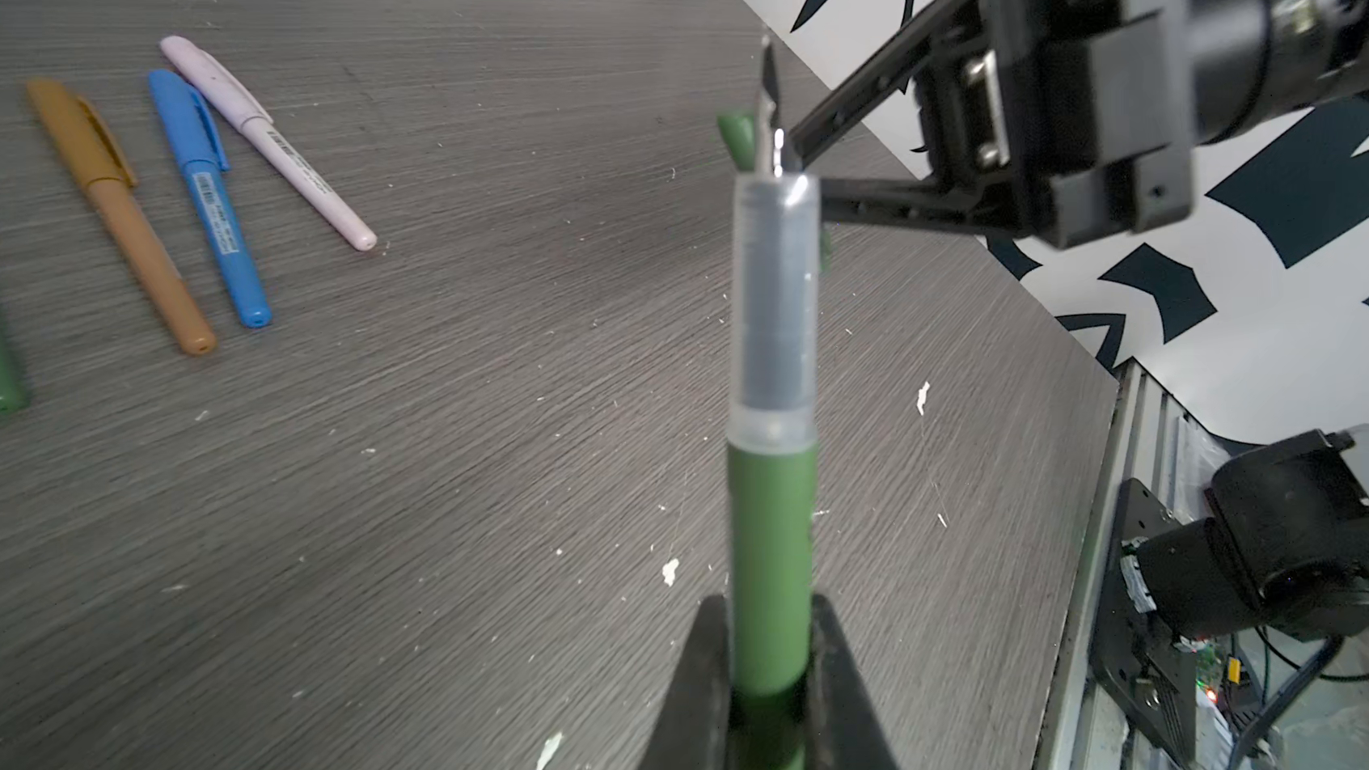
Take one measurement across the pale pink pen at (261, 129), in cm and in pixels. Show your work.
True span ≈ 14.2 cm
Edges: (168, 36), (375, 243)
Span in pixels = √((375 - 168)² + (243 - 36)²) = 293 px
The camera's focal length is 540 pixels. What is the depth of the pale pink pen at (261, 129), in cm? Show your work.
Depth = focal length × true span / span in pixels = 540 × 14.2 / 293 = 26.2 cm
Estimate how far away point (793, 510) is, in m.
0.062
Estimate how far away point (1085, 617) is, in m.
0.358
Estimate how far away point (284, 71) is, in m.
0.301
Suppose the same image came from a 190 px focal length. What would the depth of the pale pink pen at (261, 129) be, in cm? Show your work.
Depth = focal length × true span / span in pixels = 190 × 14.2 / 293 = 9.2 cm
